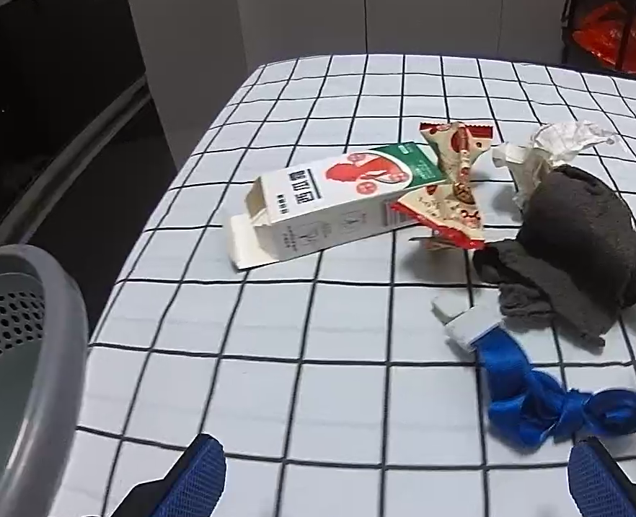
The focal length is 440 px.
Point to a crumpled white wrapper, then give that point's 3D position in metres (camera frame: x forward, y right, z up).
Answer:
(549, 143), at (0.221, 0.128, 0.069)

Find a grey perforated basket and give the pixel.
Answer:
(36, 339)

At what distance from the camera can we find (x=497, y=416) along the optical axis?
15.0 centimetres

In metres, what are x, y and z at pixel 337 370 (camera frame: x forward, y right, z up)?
(0.188, 0.008, -0.049)

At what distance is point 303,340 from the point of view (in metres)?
0.20

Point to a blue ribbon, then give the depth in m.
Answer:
(555,403), 0.144 m

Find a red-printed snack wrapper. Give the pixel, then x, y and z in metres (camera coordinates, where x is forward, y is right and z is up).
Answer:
(451, 188), at (0.204, 0.063, 0.035)

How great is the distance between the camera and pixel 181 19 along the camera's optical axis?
32.91 inches

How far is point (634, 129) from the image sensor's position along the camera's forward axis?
1.054 ft

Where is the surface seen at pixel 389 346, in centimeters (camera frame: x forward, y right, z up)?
(19.3, 3.2, -3.9)

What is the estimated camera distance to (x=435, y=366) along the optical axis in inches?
7.16

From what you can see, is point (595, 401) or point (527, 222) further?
point (527, 222)

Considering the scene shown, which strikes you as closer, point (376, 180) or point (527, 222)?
point (527, 222)

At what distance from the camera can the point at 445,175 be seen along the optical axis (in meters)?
0.25

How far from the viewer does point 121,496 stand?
6.16 inches

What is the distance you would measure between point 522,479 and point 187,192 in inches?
10.90

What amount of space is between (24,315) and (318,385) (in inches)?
10.75

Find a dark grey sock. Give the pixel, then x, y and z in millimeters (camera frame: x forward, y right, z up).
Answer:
(584, 260), at (177, 121, 2)

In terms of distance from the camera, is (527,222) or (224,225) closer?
(527,222)

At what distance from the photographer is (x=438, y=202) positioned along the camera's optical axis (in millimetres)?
207

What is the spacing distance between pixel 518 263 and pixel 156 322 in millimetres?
187

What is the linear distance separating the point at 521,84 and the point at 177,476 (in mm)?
441
